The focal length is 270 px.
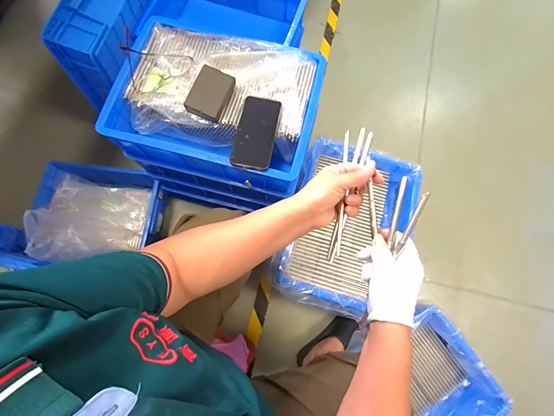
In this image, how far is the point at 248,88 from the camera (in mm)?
589

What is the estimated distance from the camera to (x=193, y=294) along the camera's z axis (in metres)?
0.375

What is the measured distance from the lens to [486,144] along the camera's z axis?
0.935 m

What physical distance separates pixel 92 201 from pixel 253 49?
0.608m

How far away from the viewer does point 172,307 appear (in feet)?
1.190

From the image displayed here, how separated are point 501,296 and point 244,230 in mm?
920

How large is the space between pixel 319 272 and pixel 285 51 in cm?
51.8

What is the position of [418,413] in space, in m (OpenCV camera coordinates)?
(0.402, 0.585, 0.780)

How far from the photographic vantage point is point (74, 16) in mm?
613

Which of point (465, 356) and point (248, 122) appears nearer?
point (248, 122)

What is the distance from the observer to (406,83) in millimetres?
1107

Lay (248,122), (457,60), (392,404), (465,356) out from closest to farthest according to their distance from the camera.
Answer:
(392,404), (248,122), (465,356), (457,60)

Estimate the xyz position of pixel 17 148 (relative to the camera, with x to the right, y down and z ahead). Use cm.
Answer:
(-96.7, -22.1, 102.1)

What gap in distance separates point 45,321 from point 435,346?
92.1 cm

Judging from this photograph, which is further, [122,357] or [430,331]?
[430,331]

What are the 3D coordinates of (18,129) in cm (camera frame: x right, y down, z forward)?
(-95.0, -29.0, 100.9)

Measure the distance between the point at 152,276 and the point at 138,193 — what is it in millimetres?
585

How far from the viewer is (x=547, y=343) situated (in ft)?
2.731

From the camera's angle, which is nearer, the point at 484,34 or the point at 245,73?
the point at 245,73

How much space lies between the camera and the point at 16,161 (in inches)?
41.34

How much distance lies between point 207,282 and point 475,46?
1.402 meters

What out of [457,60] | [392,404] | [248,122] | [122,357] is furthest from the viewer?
[457,60]

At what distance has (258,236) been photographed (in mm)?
374
